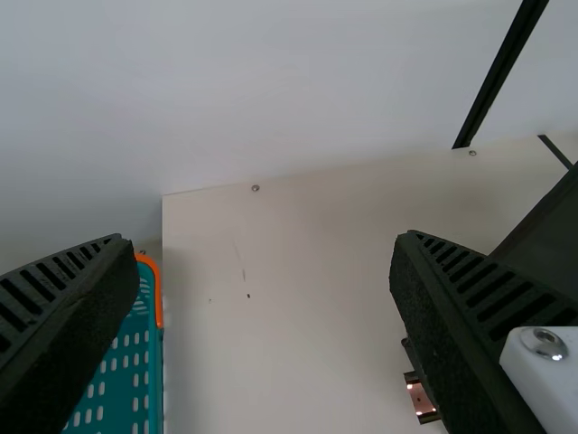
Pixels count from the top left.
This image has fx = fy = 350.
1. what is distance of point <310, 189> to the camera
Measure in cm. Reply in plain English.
Approximately 65.7 centimetres.
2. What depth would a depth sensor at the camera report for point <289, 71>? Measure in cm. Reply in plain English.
Somewhere near 50.4 centimetres.
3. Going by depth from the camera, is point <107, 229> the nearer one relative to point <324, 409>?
nope
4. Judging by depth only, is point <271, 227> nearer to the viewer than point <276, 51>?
nope
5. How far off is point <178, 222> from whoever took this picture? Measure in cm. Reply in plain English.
I'd say 61.7 centimetres.
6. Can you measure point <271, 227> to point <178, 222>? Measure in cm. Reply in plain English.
That's roughly 16.4 centimetres.
